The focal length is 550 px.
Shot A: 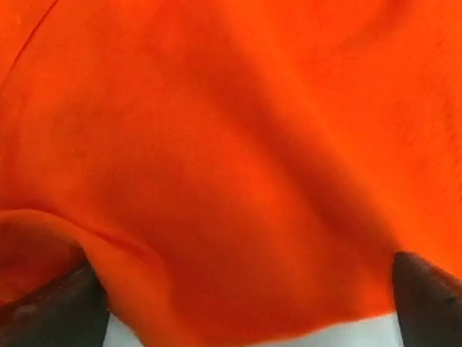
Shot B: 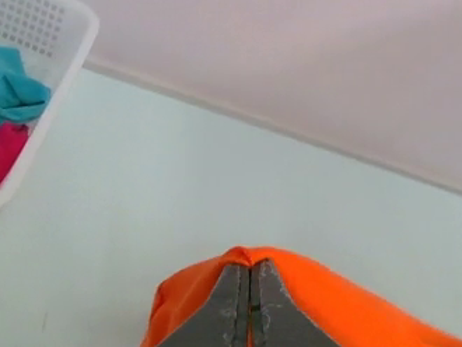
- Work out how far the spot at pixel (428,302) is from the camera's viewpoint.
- 33.4in.
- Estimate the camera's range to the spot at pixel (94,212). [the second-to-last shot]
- 5.8in.
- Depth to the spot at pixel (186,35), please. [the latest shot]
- 31.7in.
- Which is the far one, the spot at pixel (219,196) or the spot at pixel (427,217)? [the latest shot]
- The spot at pixel (427,217).
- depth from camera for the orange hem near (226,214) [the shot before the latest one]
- 5.9in.
